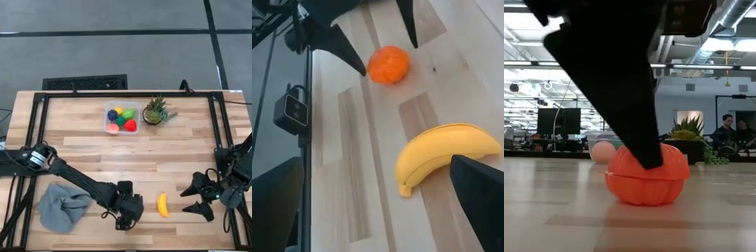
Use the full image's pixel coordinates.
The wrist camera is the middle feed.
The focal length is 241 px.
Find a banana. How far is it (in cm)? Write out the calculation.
Position in the image: (442, 155)
Opposite edges: (395, 174), (484, 131)
Span in the image = √((484 − 395)² + (174 − 131)²) = 99 px
True span ≈ 8.6 cm
Depth = focal length × true span ÷ span in the image = 241 × 8.6 ÷ 99 = 20.9 cm
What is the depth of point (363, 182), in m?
0.271
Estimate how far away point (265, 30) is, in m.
0.722
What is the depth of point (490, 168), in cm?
8.7
